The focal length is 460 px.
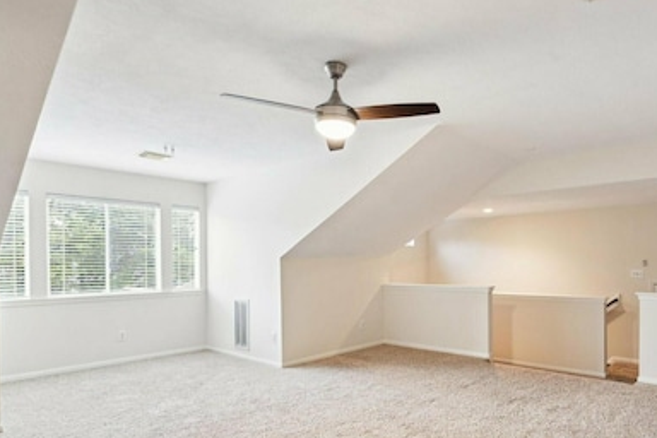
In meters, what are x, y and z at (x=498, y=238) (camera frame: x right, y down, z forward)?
(3.28, 0.38, 8.30)

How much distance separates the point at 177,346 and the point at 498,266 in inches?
222

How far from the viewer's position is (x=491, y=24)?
2396mm

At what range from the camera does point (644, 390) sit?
12.3ft

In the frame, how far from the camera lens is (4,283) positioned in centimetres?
557

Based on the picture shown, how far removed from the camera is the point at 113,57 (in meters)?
3.07

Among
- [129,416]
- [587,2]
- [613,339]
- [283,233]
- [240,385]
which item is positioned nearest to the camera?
[587,2]

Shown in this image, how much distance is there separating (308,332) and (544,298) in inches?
126

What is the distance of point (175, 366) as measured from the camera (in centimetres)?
576

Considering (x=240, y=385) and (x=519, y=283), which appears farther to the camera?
(x=519, y=283)

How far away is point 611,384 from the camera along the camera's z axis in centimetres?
397

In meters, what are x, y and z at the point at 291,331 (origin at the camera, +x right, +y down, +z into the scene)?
(-0.42, 1.41, 5.70)

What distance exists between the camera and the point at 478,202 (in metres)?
6.13

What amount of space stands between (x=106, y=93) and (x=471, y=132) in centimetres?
292

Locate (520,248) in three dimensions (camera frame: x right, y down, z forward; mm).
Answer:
(3592, 553, 7970)

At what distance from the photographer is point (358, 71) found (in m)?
3.04

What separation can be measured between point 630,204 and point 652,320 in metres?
3.11

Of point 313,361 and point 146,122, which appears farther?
point 313,361

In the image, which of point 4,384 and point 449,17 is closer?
point 449,17

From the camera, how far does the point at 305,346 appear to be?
5822 millimetres

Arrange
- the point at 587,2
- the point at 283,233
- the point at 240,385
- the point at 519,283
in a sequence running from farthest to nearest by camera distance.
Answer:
the point at 519,283 > the point at 283,233 > the point at 240,385 > the point at 587,2

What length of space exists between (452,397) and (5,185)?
3804mm

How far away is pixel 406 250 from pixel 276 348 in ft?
12.9
